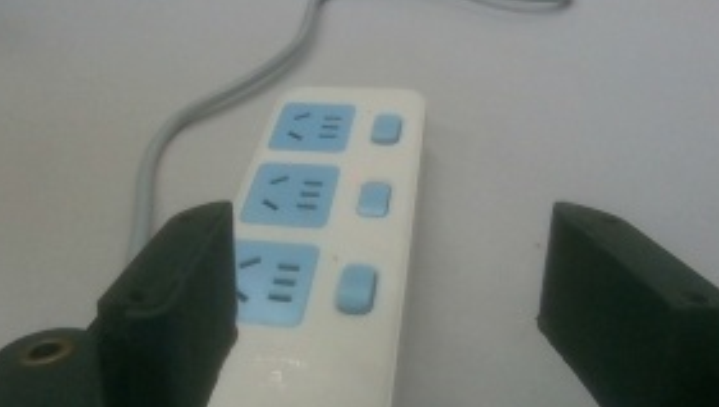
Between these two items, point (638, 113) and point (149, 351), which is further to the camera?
point (638, 113)

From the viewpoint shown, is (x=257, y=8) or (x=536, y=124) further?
(x=257, y=8)

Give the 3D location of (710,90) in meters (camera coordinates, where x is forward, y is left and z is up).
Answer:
(0.294, -0.182, 0.059)

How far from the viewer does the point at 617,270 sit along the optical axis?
0.08m

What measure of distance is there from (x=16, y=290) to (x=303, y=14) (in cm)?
24.3

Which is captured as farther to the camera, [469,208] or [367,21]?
[367,21]

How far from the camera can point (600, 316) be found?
0.273ft

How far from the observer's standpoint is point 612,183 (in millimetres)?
252

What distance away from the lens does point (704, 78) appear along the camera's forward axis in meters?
0.30

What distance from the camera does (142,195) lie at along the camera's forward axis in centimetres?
25.9

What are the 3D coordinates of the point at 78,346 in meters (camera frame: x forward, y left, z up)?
(0.066, 0.034, -0.017)

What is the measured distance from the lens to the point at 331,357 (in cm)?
16.9

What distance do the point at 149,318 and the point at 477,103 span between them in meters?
0.26

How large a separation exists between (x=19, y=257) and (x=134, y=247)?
0.06m

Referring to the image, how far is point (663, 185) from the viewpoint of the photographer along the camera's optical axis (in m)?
0.25

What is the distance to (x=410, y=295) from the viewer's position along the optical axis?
0.712 ft

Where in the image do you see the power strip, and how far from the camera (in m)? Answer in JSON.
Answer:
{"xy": [318, 267], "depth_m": 0.192}

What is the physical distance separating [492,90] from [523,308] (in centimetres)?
13.8
